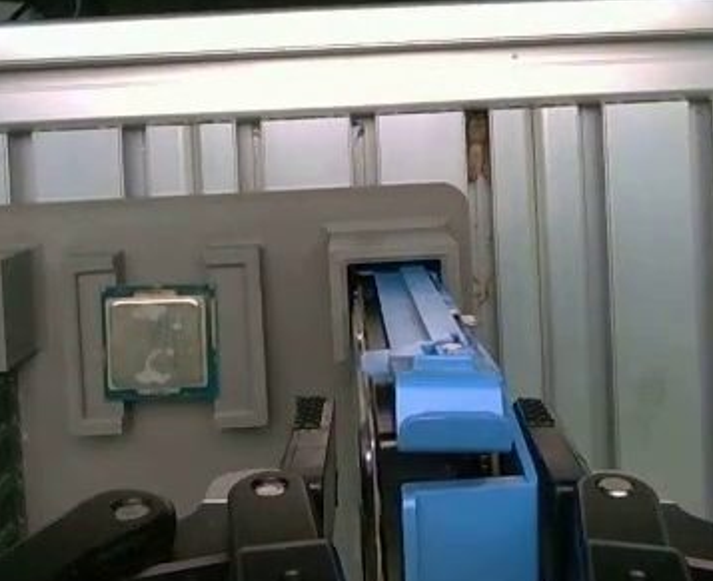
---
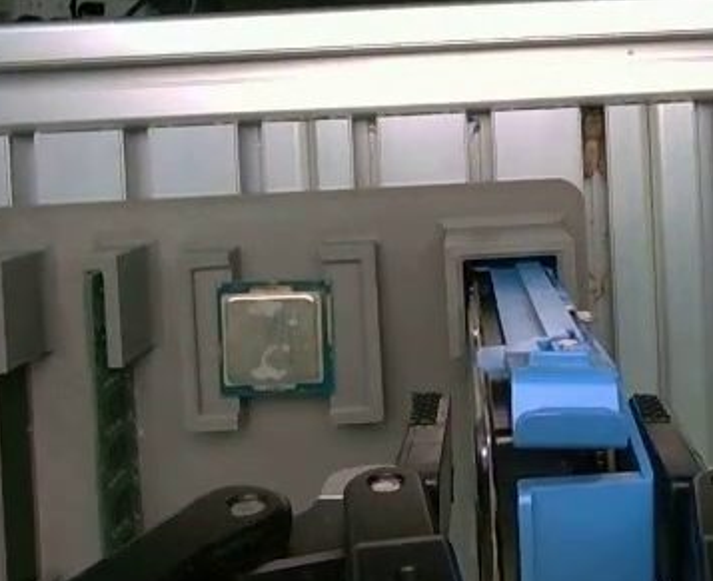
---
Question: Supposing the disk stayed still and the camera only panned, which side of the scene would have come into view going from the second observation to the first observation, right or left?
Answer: Right.

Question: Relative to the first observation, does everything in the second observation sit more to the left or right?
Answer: Right.

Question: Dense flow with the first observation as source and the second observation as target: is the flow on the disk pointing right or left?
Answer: Right.

